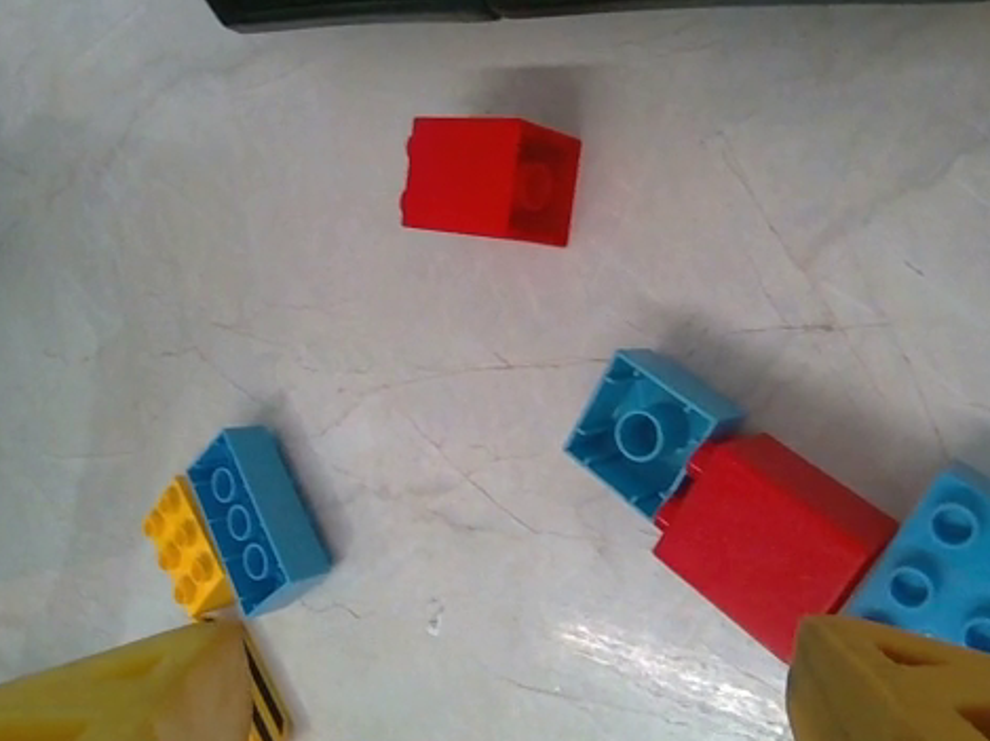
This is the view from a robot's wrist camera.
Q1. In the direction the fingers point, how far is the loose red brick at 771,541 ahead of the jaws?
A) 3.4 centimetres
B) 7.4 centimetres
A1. B)

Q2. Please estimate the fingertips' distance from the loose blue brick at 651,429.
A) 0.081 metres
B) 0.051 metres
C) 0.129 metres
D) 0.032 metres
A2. C)

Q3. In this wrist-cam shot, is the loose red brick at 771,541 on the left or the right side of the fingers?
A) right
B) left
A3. A)

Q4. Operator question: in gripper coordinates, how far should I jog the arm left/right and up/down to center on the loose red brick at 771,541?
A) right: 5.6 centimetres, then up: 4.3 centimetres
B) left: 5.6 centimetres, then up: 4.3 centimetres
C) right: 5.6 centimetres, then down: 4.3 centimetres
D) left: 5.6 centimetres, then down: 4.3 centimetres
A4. C)

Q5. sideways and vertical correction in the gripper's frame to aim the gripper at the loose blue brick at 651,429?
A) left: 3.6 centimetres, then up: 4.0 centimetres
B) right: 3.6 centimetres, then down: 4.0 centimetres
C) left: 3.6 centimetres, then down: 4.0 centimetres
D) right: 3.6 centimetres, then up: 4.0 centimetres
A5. B)

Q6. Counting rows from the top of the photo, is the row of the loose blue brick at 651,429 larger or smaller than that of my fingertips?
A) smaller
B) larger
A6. A)

